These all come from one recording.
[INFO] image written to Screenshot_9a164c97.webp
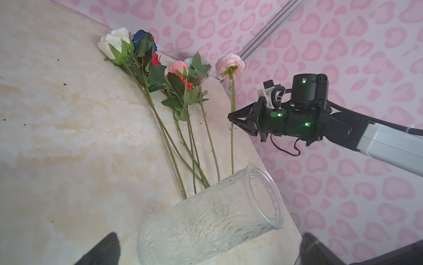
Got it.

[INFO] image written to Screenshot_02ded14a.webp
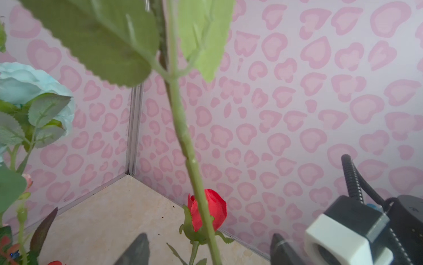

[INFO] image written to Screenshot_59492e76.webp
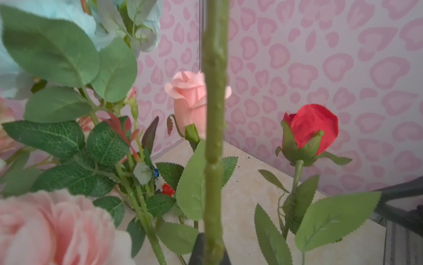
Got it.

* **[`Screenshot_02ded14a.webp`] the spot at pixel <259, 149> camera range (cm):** 65.4
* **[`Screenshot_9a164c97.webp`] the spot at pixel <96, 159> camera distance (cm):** 29.3
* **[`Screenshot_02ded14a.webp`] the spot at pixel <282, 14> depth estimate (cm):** 53.8
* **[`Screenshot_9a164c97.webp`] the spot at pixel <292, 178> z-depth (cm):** 76.8
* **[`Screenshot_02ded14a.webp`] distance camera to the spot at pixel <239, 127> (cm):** 66.3
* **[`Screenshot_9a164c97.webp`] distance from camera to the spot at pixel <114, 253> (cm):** 8.8
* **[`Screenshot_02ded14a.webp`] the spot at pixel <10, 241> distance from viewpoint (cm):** 13.8
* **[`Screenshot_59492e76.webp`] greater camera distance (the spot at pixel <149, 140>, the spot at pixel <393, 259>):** spot at pixel <393, 259>
